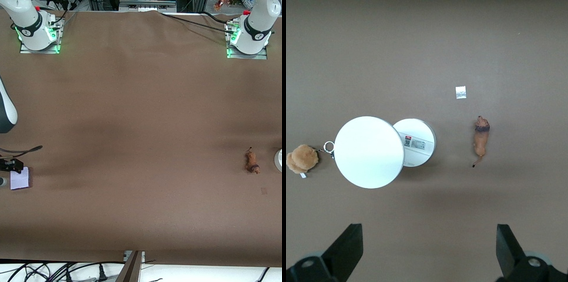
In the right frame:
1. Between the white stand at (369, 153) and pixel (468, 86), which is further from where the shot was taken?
Pixel (468, 86) is more distant.
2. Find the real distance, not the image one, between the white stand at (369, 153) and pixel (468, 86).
Best guess: 306 millimeters.
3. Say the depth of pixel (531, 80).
Its depth is about 528 millimeters.
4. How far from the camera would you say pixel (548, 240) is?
Its depth is about 557 millimeters.
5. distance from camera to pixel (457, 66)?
Estimated at 551 millimeters.
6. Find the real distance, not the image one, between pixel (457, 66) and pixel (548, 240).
Roughly 497 millimeters.
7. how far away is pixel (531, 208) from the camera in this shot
I'd say 556 millimeters.
